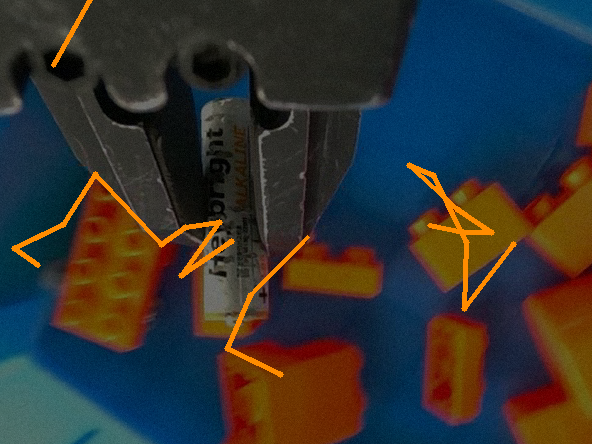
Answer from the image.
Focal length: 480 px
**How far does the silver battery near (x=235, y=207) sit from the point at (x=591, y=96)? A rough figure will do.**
12 centimeters

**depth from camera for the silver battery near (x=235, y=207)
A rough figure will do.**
10 centimeters

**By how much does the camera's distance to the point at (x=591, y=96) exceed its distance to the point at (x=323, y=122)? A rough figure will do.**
9 centimeters

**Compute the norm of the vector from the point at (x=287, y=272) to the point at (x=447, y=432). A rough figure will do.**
8 centimeters

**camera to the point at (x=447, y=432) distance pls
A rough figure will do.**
17 centimeters

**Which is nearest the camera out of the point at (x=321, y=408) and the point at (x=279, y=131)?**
the point at (x=279, y=131)

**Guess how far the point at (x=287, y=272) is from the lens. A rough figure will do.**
17 centimeters

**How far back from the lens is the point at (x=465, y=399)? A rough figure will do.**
15 centimeters

